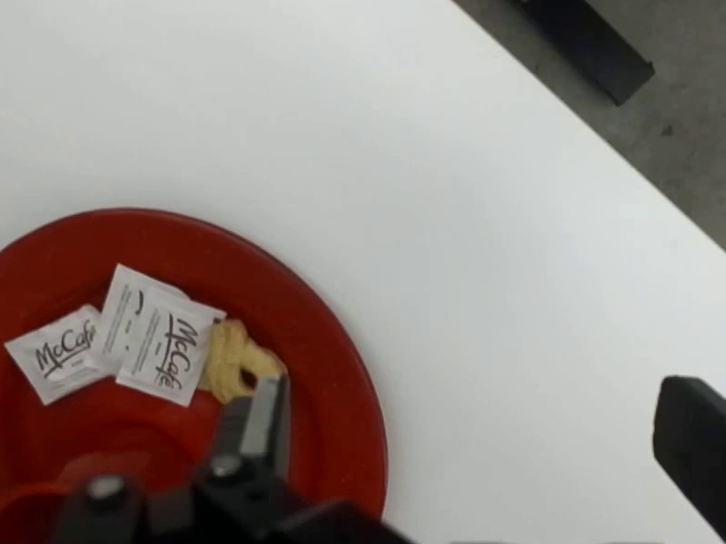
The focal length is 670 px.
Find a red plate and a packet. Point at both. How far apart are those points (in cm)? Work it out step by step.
Red plate: at (11, 438), depth: about 39.7 cm
Packet: at (52, 349), depth: about 38.0 cm
Gap across the image: about 6.2 cm
Depth gap = 39.7 - 38.0 = 1.7 cm
Distance = sqrt(gap across the image^2 + depth gap^2) = sqrt(6.2^2 + 1.7^2) = 6.4 cm
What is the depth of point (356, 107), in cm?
32.9
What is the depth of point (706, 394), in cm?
14.7
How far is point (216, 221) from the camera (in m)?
0.35
